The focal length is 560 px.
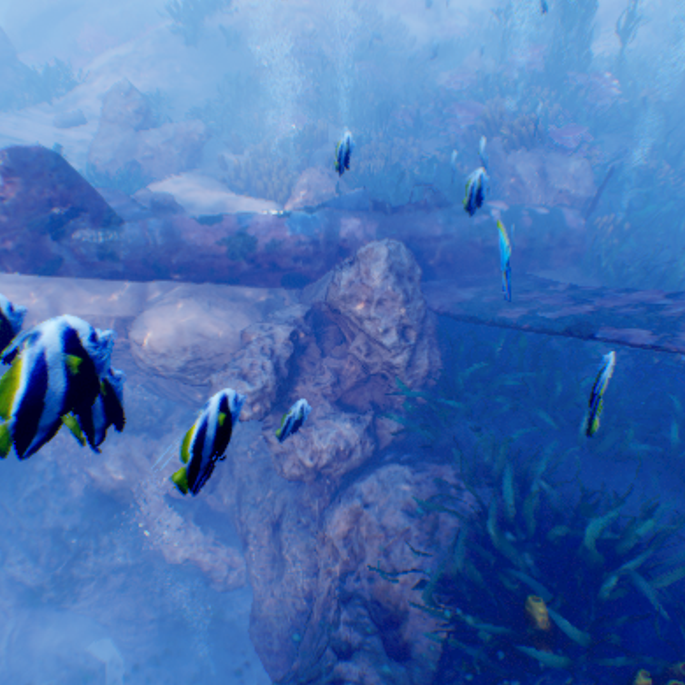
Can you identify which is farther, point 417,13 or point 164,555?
point 417,13

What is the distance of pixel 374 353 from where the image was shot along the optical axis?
808cm

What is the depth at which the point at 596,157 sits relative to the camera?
15144 millimetres

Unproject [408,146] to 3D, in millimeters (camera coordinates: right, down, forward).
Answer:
(1844, -5519, 15998)

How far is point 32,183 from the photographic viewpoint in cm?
779

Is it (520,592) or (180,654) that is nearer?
(520,592)

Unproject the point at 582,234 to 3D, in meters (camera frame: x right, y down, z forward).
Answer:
(4.82, -2.17, 11.46)

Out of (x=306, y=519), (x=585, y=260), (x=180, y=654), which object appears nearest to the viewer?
(x=306, y=519)

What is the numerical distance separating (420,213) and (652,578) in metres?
6.80

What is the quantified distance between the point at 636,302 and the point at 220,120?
15600 millimetres

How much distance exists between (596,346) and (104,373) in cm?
811

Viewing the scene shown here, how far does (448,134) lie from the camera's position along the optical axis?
16288 millimetres

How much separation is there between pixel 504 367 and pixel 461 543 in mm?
3387

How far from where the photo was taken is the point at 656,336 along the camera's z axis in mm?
6381

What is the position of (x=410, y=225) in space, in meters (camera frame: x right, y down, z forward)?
(1.20, -2.08, 10.07)

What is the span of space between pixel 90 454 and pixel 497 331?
877cm

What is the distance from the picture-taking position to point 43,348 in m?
2.50

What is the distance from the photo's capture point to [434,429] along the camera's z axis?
8.08m

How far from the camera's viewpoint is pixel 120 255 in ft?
28.3

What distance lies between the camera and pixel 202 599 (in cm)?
1348

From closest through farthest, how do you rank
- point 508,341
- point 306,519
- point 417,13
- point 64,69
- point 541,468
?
point 541,468 → point 306,519 → point 508,341 → point 64,69 → point 417,13

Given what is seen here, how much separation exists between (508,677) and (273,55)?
71.3 ft

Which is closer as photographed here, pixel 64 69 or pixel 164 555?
pixel 164 555
